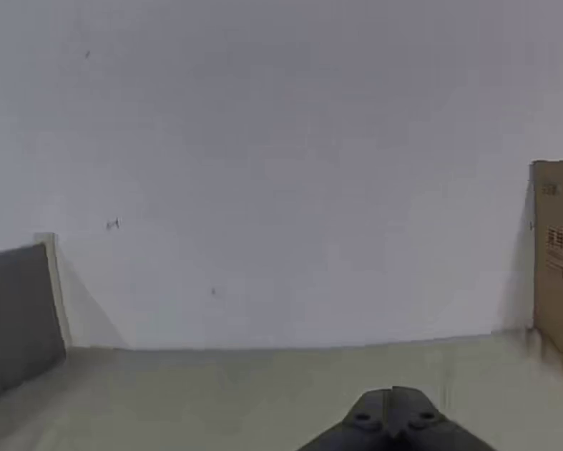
What is the distance between the camera and the surface at (56, 129)? I need it in metres. Round it.
=> The surface at (56, 129) sits 1.2 m from the camera.
What is the distance between the camera and the surface at (43, 285)? I need it in metres. Round it.
=> The surface at (43, 285) sits 1.2 m from the camera.
What is the distance between the camera and the surface at (468, 278)? I need it in metres. Round it.
=> The surface at (468, 278) sits 1.1 m from the camera.
What is the distance between the camera and the surface at (377, 95)? I need it in metres. Round it.
=> The surface at (377, 95) sits 1.0 m from the camera.
What is the distance between the camera and the surface at (56, 59)? I need it in metres. Round it.
=> The surface at (56, 59) sits 1.2 m from the camera.
What is the distance between the camera and the surface at (130, 280)? I need it in metres. Round it.
=> The surface at (130, 280) sits 1.2 m from the camera.
